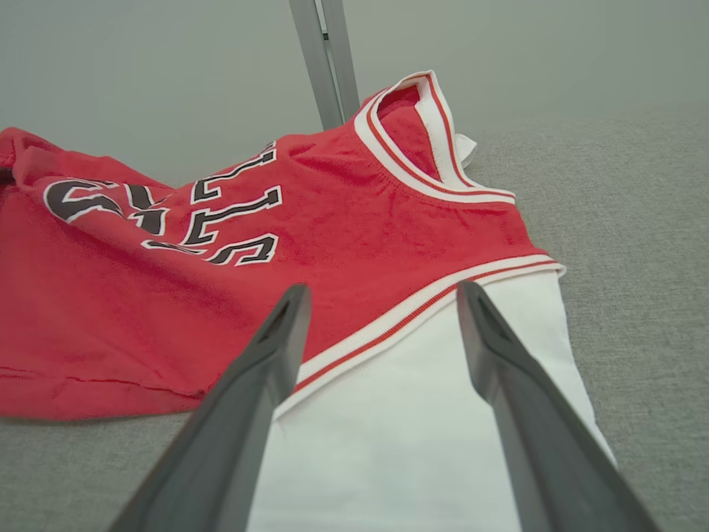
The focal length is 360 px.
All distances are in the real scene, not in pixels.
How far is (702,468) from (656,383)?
0.033 m

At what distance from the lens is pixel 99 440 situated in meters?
0.170

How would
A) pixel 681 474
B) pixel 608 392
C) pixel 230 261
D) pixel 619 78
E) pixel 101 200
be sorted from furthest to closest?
pixel 619 78
pixel 101 200
pixel 230 261
pixel 608 392
pixel 681 474

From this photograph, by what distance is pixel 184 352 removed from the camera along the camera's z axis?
17.7 cm

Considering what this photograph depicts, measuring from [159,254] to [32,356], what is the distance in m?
0.084

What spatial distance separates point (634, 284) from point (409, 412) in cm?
13.1

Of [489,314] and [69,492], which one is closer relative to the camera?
[489,314]

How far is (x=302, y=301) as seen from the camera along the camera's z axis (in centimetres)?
10.0

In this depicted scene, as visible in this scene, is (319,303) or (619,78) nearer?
(319,303)

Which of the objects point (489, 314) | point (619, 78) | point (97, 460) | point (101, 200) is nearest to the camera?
point (489, 314)

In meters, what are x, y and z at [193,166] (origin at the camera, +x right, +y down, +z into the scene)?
(-0.329, -0.204, 0.754)

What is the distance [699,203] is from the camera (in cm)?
20.7

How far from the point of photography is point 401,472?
135 millimetres

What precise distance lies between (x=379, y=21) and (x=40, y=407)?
60.4 cm

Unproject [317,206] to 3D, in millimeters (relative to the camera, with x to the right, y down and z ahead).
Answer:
(-23, -36, 222)

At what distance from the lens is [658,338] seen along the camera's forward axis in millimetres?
152

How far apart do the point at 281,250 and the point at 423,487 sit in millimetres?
139

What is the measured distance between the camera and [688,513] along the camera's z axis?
11.1 cm

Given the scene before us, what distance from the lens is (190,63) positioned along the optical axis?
618mm

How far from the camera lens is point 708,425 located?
0.415ft

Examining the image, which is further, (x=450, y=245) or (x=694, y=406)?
(x=450, y=245)

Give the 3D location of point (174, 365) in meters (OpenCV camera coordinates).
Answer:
(-0.086, 0.048, 0.177)

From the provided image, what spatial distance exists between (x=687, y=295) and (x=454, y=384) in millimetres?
124
